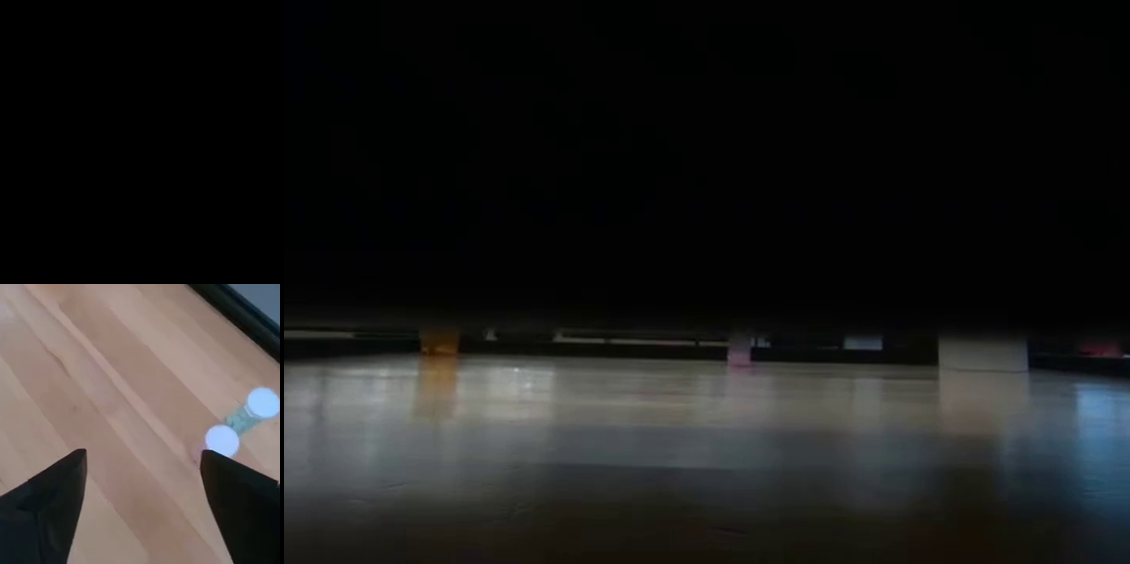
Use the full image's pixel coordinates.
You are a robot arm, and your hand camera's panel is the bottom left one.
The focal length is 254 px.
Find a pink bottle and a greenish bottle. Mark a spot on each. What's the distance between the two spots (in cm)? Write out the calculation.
Pink bottle: pixel (221, 441), depth ≈ 20.1 cm
Greenish bottle: pixel (255, 411), depth ≈ 20.9 cm
Offset in the image plane ≈ 3.9 cm
Depth offset = 20.9 − 20.1 = 0.8 cm
Straight-line distance = √(offset in the image plane² + depth offset²) = √(3.9² + 0.8²) = 4.0 cm
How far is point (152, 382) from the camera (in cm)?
28.9
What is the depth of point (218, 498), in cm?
9.1
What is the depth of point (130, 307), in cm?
32.3
